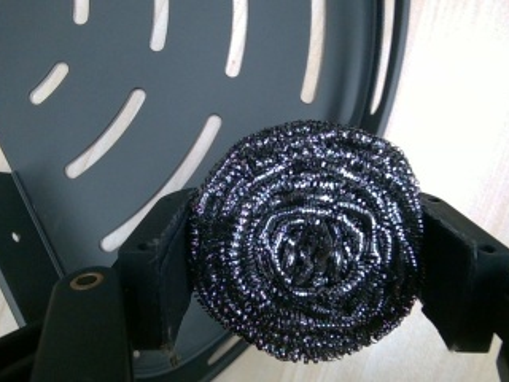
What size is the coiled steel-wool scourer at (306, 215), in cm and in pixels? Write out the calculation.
True span ≈ 5.6 cm
Edge pixels: (306, 121), (306, 360)
Span in the image = 360 − 121 = 239 px
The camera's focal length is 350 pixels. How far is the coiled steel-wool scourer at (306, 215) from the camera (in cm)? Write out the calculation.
Depth = focal length × true span ÷ span in the image = 350 × 5.6 ÷ 239 = 8.2 cm
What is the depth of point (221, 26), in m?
0.176
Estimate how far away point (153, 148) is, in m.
0.173
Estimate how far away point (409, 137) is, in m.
0.178
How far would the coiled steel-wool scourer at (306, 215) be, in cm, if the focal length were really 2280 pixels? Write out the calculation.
Depth = focal length × true span ÷ span in the image = 2280 × 5.6 ÷ 239 = 53.4 cm
